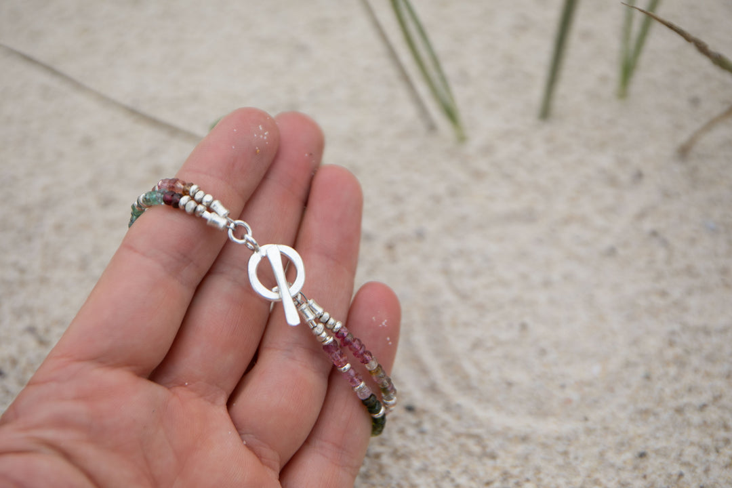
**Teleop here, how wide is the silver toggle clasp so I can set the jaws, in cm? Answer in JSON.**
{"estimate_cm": 1.3}

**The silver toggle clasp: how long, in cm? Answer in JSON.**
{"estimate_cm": 2.0}

